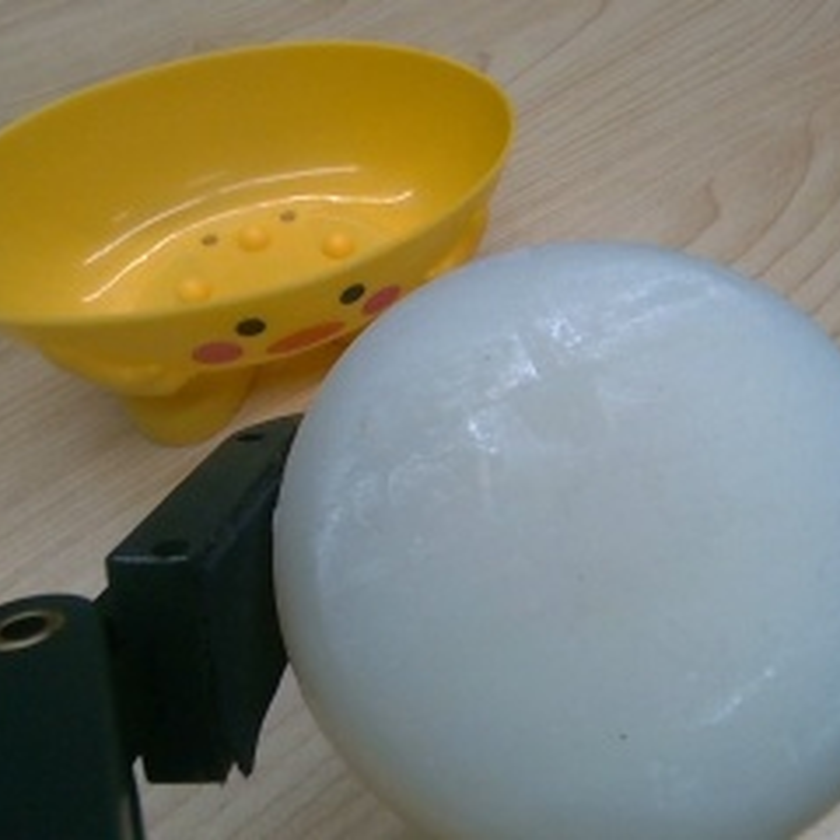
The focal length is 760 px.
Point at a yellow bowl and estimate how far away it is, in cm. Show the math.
Location: (187, 225)
Edge pixels: (27, 338), (433, 57)
Size in the image = sqrt((433 - 27)^2 + (338 - 57)^2) = 494 px
Real size: about 11.1 cm
Depth = focal length * real size / size in the image = 760 * 11.1 / 494 = 17.1 cm
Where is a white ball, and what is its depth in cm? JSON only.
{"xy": [610, 547], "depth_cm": 6.6}
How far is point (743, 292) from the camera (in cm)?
7.8
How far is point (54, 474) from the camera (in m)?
0.181
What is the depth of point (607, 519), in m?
0.067
